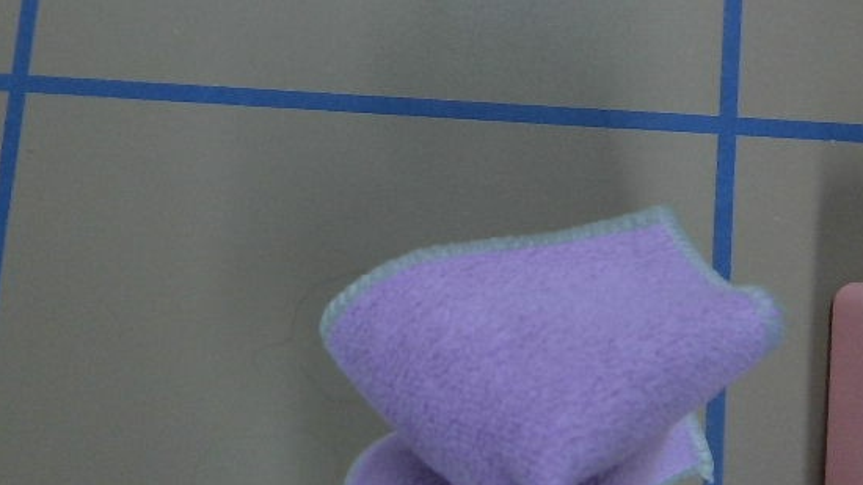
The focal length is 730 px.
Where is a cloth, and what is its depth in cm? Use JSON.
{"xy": [549, 361], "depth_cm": 17.0}
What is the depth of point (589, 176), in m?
0.399
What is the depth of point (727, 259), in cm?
39.2
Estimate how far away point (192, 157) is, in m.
0.408
